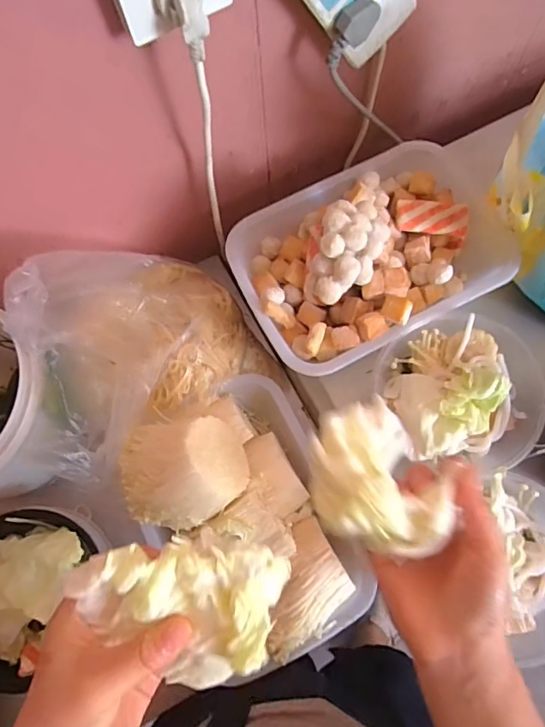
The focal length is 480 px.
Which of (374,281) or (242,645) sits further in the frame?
(374,281)

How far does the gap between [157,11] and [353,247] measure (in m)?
0.250

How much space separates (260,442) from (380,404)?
245 millimetres

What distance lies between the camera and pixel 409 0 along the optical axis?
46.7cm

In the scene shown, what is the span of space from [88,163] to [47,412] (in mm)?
268

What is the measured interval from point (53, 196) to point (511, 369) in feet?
1.726

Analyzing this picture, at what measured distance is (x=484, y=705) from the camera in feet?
0.958

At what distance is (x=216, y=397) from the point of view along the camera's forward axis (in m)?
0.576

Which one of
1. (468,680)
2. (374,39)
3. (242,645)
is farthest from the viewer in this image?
(374,39)

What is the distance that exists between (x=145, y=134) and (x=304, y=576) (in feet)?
1.602

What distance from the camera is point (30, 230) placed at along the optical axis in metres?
0.539

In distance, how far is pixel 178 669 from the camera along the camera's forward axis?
0.969 feet

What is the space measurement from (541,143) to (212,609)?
58.0 cm

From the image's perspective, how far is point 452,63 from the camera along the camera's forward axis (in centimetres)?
65.0

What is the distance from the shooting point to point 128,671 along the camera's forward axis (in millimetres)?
267

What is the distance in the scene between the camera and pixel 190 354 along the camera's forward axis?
574mm

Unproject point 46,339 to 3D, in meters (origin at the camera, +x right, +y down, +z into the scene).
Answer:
(-0.208, -0.023, 0.447)

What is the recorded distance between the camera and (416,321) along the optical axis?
510 millimetres

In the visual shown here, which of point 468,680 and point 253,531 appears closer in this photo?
point 468,680

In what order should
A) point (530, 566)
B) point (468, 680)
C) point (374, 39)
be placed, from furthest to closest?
1. point (374, 39)
2. point (530, 566)
3. point (468, 680)

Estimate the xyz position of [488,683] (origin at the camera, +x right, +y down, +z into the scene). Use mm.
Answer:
(130, 193, 293)

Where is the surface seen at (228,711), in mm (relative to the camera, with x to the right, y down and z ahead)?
(-44, 345, 480)

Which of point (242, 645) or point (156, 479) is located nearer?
point (242, 645)
